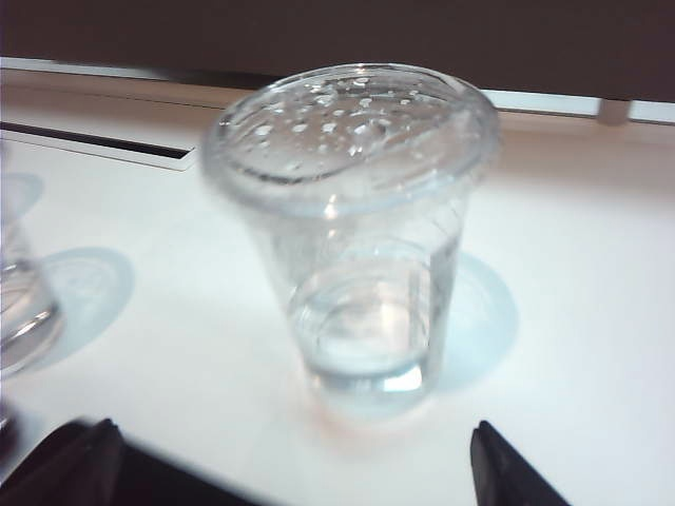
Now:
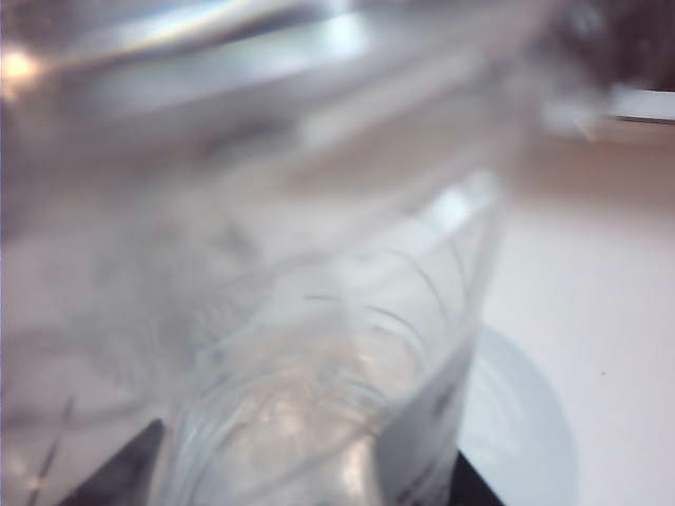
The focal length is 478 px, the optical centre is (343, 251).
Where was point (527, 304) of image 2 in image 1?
[481, 238]
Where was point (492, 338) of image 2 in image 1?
[460, 256]
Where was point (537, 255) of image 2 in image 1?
[489, 211]
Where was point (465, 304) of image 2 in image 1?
[446, 240]
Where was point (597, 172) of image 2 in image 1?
[533, 157]
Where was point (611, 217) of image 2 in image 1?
[536, 187]
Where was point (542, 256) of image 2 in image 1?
[492, 211]
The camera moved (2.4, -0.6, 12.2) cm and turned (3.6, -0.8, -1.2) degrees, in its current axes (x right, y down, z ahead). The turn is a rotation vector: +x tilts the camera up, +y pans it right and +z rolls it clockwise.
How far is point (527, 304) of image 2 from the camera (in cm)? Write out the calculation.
Match in image 1: (481, 238)
Lens distortion: small
With the camera's turn undone = (481, 238) rotated by (-3.6, 0.8, 1.2) degrees = (488, 271)
Shift in x = 488 - 527 = -39 px
Pixels from centre = 488 - 343 = 145 px
Depth = (focal length * move right - pixels from centre * move ahead) / shift = (478 * 2.4 - 145 * 12.2) / (-39) = (1147.2 - 1769) / (-39) = -621.8 / (-39) = 15.9 cm
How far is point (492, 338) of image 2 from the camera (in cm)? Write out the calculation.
Match in image 1: (460, 256)
Lens distortion: small
With the camera's turn undone = (460, 256) rotated by (-3.6, 0.8, 1.2) degrees = (467, 289)
Shift in y = 289 - 338 = -49 px
Pixels from centre = 289 - 251 = 38 px
Depth = (focal length * move down - pixels from centre * move ahead) / shift = (478 * (-0.6) - 38 * 12.2) / (-49) = (-286.8 - 463.6) / (-49) = -750.4 / (-49) = 15.3 cm
